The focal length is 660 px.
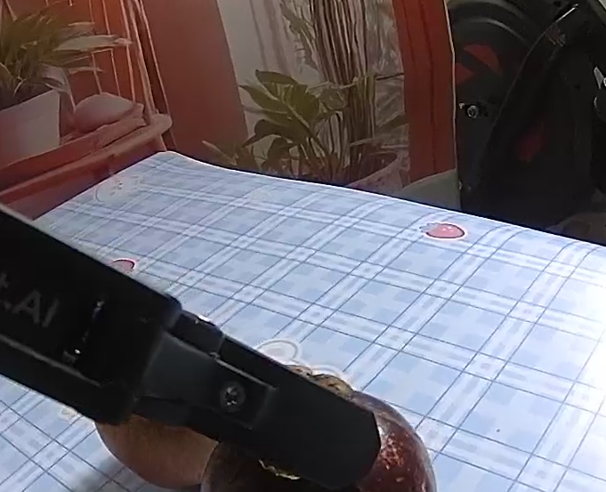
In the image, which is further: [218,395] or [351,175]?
[351,175]

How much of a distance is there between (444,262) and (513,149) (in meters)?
0.885

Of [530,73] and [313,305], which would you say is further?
[530,73]

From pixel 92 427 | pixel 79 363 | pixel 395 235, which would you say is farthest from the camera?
pixel 395 235

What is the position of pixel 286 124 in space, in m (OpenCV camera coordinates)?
(-0.027, -0.199, 1.067)

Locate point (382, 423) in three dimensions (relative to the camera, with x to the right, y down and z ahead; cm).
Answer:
(1.6, 3.7, 13.3)

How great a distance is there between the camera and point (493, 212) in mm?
1303

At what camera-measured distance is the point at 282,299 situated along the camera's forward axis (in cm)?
38.7

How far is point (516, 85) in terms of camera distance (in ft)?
3.611

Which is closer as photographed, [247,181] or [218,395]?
[218,395]

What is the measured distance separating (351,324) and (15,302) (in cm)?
27.9

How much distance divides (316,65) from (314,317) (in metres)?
0.763

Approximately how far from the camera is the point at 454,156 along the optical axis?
48.79 inches

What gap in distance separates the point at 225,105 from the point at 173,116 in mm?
83

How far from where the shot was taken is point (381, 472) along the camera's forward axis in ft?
0.411

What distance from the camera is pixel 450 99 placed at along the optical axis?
3.862 feet

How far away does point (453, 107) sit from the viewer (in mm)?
1191

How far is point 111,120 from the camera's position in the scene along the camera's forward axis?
3.117 ft

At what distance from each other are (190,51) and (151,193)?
45.6 cm

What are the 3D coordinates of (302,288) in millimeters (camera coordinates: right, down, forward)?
(-1, 25, 395)

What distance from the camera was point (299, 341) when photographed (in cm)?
34.8

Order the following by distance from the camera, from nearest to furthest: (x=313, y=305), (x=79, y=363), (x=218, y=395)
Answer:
(x=79, y=363) < (x=218, y=395) < (x=313, y=305)
